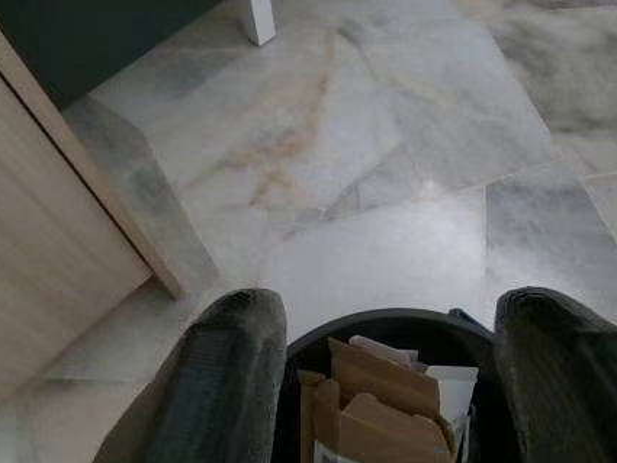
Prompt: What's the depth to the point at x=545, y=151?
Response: about 91.0 cm

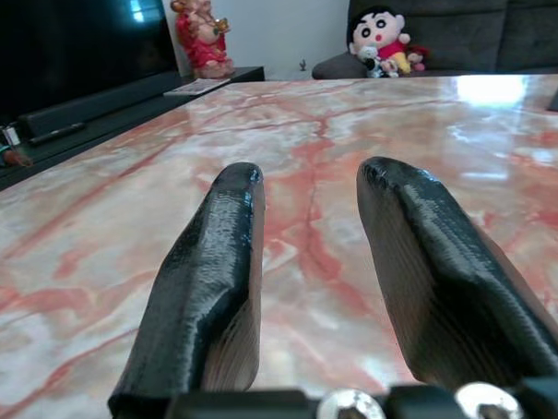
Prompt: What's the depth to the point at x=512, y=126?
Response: about 47.3 cm

